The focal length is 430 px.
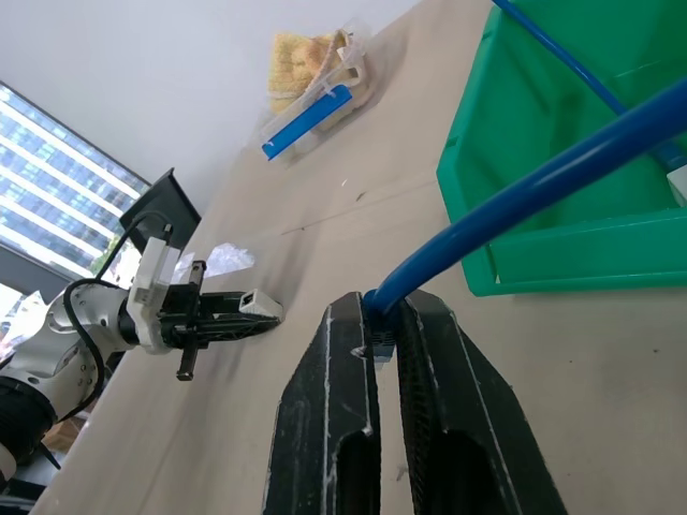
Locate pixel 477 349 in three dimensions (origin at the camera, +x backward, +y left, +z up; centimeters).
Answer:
(-7.2, -2.3, -1.6)

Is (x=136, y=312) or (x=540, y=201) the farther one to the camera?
(x=136, y=312)

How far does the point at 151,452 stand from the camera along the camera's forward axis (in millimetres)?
400

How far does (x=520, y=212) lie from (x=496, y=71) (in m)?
0.177

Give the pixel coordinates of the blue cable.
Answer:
[515,204]

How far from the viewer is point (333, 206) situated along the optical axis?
0.425 metres

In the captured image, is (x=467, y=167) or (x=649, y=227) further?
(x=467, y=167)

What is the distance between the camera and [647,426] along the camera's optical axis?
151 mm

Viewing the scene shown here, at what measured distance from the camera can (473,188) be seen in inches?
7.42

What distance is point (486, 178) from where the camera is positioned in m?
0.194

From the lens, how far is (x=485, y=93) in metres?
0.203

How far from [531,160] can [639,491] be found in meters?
0.149

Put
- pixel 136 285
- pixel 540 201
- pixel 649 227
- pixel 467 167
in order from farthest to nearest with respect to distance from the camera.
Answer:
pixel 136 285 → pixel 467 167 → pixel 649 227 → pixel 540 201

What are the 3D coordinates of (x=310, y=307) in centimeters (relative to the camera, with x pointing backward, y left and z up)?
(-35.0, 2.3, -4.2)

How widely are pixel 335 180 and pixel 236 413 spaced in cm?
25.2

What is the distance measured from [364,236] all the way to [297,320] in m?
0.089

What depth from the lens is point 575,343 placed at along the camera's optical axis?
0.183 meters

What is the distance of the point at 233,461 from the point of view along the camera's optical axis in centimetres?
30.6
